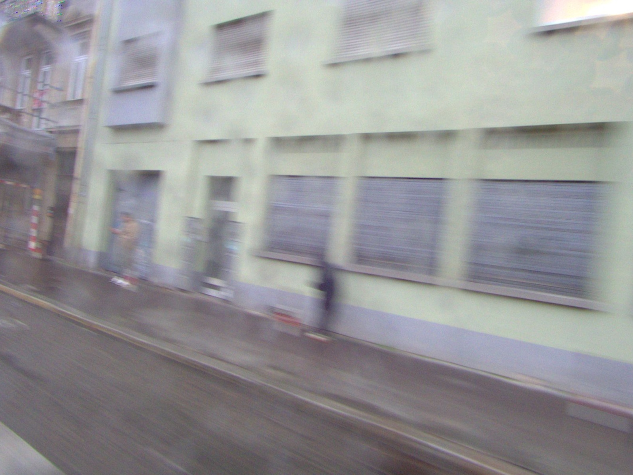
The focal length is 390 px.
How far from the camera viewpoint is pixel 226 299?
8.51m

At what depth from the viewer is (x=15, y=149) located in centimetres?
1189

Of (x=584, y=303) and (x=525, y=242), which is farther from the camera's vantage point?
(x=525, y=242)

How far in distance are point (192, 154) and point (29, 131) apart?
649 centimetres

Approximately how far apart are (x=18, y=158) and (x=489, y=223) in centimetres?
1129

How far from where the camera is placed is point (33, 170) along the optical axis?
12538mm

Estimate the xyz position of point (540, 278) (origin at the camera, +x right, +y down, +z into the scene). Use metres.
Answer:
(3.26, 0.58, 5.69)

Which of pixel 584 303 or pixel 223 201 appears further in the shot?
pixel 223 201

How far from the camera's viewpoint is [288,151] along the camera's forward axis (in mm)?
8146

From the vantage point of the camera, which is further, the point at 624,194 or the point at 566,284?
the point at 566,284

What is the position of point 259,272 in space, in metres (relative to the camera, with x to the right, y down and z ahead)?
(-1.19, 0.71, 8.05)

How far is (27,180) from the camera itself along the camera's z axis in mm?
12536

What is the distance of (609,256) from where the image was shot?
5.13 metres

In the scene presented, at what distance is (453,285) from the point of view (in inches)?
238

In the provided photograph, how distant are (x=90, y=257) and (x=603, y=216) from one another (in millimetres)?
12016

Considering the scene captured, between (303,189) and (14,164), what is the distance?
1021 cm

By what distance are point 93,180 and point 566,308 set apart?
1203 cm

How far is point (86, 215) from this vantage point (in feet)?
38.1

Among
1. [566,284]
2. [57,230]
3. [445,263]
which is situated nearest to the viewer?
[566,284]

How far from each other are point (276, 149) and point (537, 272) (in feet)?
17.6

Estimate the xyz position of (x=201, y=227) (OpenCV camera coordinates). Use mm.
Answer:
(-2717, -228, 9248)

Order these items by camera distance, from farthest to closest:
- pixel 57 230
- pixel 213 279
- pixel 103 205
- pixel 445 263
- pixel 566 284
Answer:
pixel 57 230, pixel 103 205, pixel 213 279, pixel 445 263, pixel 566 284

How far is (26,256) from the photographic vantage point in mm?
12463
